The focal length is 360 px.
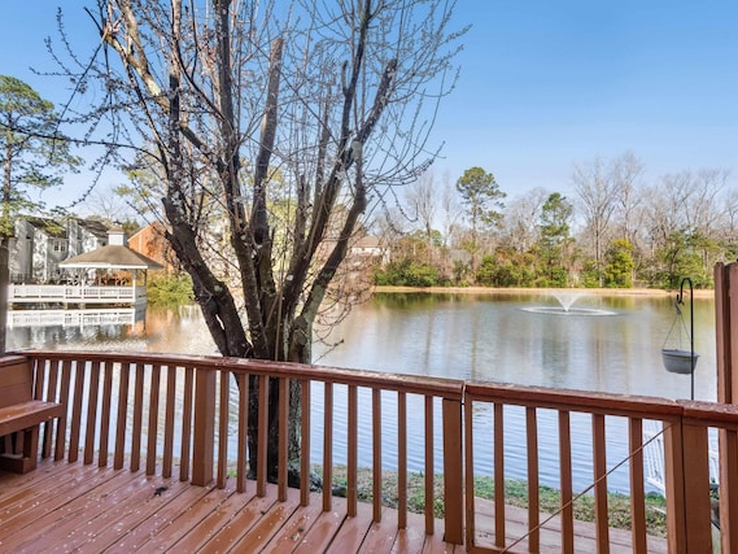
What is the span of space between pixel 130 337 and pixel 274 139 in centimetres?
773

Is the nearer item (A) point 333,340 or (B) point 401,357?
(B) point 401,357

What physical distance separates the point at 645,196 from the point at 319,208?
512 inches

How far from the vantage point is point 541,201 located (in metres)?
15.4

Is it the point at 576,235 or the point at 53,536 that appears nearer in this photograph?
the point at 53,536

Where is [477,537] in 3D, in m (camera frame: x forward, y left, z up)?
(1.54, -0.47, -1.13)

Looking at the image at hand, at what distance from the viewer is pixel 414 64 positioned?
235cm

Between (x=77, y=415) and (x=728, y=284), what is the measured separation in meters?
3.61

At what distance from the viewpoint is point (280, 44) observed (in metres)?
2.40

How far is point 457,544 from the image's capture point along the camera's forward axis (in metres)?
1.49

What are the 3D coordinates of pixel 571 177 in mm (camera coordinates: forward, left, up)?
(13625, -7798, 3845)

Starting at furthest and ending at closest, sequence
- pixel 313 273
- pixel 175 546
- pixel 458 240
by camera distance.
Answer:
pixel 458 240 → pixel 313 273 → pixel 175 546

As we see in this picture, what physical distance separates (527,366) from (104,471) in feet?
21.1

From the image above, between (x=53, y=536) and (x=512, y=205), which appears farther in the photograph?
(x=512, y=205)

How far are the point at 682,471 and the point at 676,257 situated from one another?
9.41 meters

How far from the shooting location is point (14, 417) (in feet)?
6.63

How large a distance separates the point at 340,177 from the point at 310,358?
1.24 m

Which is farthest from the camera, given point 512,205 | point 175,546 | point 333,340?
point 512,205

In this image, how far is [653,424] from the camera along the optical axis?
4.36 metres

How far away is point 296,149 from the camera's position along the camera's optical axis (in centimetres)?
242

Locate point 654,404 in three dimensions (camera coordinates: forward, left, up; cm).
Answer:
(119, -97, -43)

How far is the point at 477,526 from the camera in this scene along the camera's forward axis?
178 cm

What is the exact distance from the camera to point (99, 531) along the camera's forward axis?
1.57 meters
